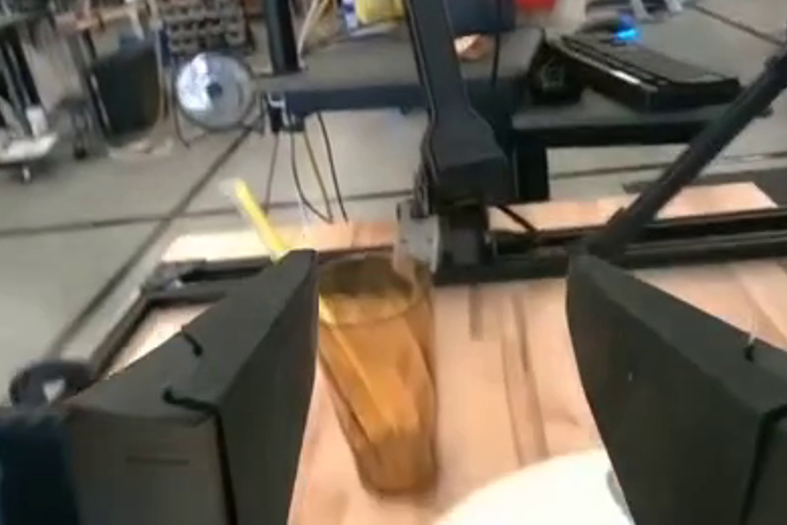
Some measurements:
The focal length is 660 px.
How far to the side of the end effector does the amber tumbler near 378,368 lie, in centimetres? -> Left: 1.8 cm
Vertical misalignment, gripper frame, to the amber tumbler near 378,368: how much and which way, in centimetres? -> Down: 20.9 cm
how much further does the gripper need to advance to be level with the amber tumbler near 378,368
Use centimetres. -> ~25.9 cm
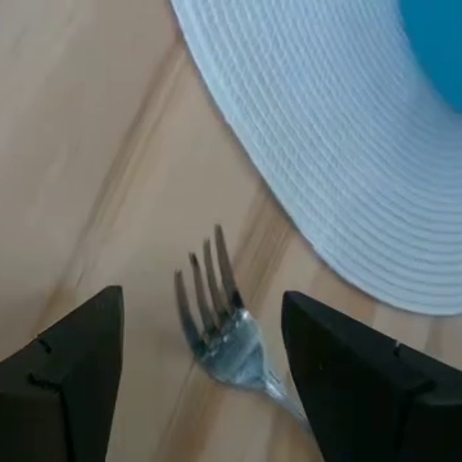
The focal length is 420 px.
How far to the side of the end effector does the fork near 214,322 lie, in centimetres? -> Right: 0.6 cm
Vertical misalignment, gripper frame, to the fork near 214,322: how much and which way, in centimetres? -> Down: 2.6 cm
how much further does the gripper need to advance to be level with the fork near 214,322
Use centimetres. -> ~3.7 cm
